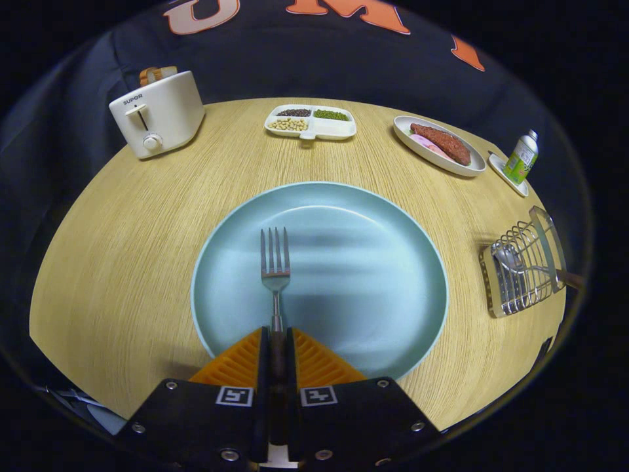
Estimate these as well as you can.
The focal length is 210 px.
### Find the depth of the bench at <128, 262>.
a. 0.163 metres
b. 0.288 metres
a. 0.163 metres

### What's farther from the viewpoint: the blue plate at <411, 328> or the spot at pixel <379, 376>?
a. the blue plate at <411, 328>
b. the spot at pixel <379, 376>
a. the blue plate at <411, 328>

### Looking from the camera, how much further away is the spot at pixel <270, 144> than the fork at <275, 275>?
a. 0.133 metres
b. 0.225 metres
a. 0.133 metres

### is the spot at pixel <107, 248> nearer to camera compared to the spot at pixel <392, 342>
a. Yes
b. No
b. No

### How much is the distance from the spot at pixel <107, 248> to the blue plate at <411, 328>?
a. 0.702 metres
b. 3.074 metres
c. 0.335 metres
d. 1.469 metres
c. 0.335 metres

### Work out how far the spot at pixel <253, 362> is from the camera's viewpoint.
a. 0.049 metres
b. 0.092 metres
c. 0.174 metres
b. 0.092 metres

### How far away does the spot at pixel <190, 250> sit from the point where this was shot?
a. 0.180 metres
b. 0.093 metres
a. 0.180 metres

